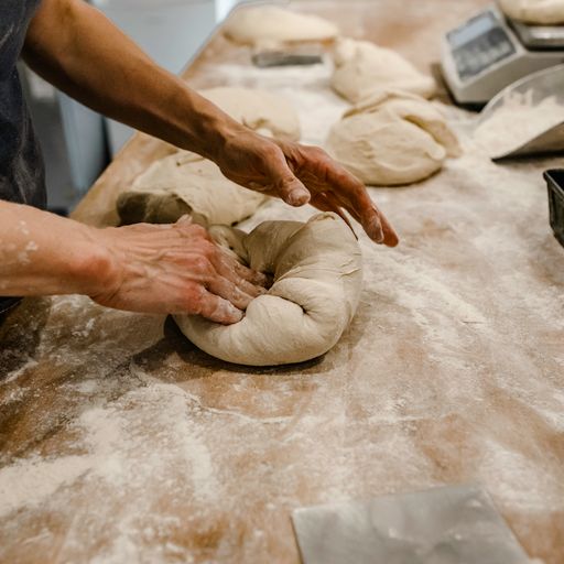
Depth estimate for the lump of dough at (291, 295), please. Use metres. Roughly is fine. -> 1.00 m, roughly.
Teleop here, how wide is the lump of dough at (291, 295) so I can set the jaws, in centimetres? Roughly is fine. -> Probably around 18 cm.
